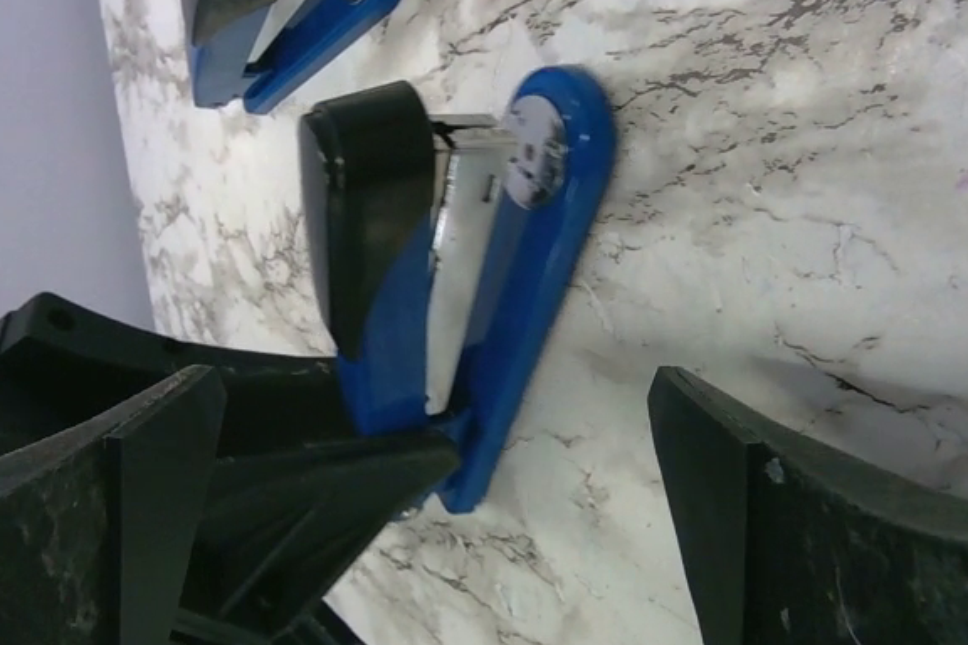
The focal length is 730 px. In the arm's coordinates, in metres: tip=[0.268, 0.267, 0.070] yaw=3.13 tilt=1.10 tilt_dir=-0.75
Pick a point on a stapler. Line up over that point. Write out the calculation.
Stapler: at (422, 269)
Spot straight below the gripper: (635, 337)
Error right in the image: about -0.026 m
Error up in the image: about 0.019 m
Image right, in the arm's axes = (cos(yaw), sin(yaw)) = (cos(3.13), sin(3.13)) = (-1.000, 0.012)
Image up, in the arm's axes = (-sin(yaw), cos(yaw)) = (-0.012, -1.000)
Move = error right * image right + error up * image up = -0.026 * (-1.000, 0.012) + 0.019 * (-0.012, -1.000) = (0.026, -0.019) m
New position = tip + move = (0.268, 0.267) + (0.026, -0.019) = (0.294, 0.248) m
Distance to move = sqrt(0.026^2 + (-0.019)^2) = 0.032 m
Lined up already (within 0.02 m)? 0.032 >= 0.02, so no
